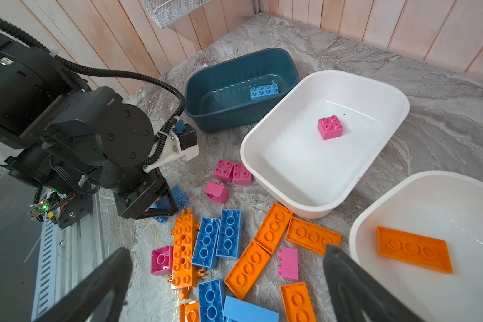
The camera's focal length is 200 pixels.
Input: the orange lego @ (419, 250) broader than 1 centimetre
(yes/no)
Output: Yes
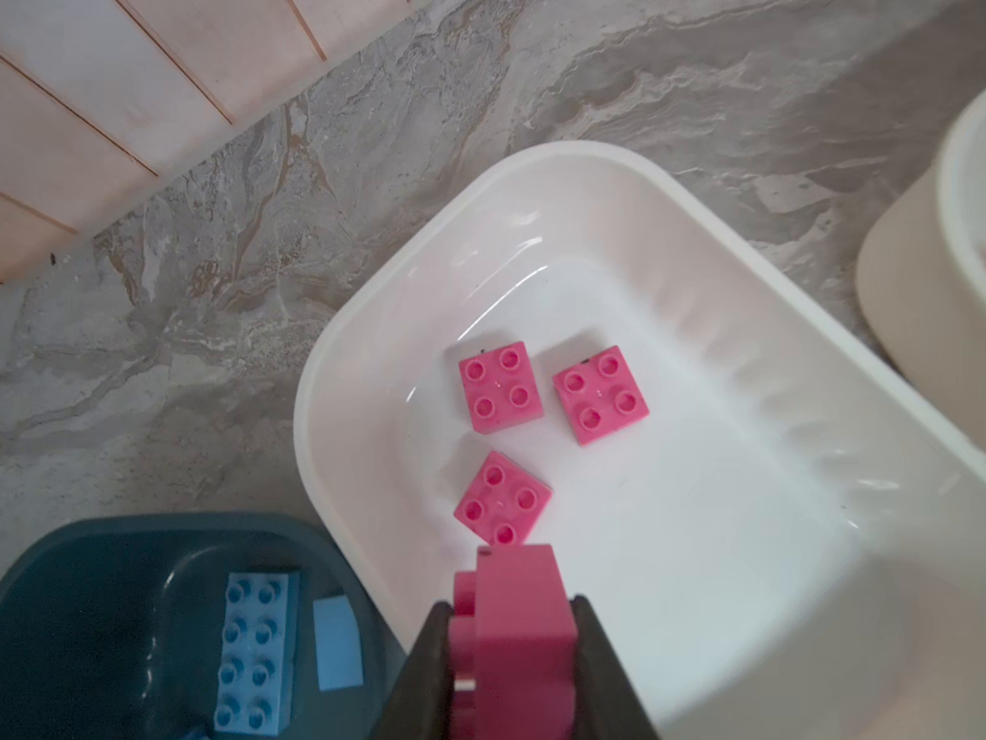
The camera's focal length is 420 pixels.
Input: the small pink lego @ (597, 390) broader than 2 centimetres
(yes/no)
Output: Yes
